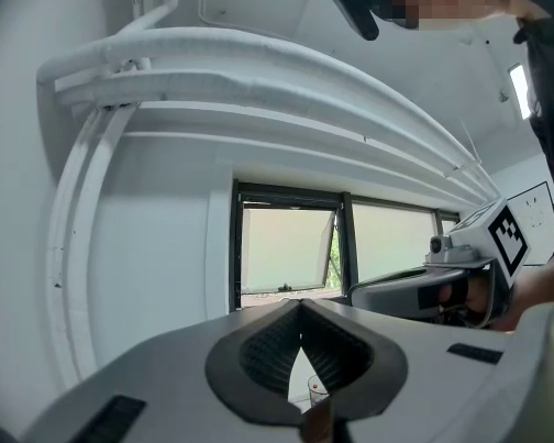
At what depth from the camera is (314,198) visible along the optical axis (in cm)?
128.8

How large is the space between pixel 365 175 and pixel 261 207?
826 mm

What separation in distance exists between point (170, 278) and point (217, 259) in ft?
0.810

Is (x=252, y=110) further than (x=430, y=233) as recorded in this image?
No

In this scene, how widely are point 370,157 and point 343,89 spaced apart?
0.716 meters

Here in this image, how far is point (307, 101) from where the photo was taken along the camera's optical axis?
0.713m

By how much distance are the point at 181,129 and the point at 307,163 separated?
0.811 m

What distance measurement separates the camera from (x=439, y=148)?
0.908m

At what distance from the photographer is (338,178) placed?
3.576 feet

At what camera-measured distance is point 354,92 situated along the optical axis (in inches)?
24.36

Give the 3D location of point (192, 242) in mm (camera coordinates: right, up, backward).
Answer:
(-414, -101, -782)

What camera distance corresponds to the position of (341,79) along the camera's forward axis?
0.561 meters

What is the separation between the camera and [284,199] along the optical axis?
1.229 m

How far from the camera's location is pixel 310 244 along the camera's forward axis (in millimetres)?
1433

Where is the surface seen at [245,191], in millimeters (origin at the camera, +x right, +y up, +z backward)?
(-224, 211, -1173)

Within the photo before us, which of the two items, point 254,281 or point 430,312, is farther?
point 254,281

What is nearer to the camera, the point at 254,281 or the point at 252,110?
the point at 252,110
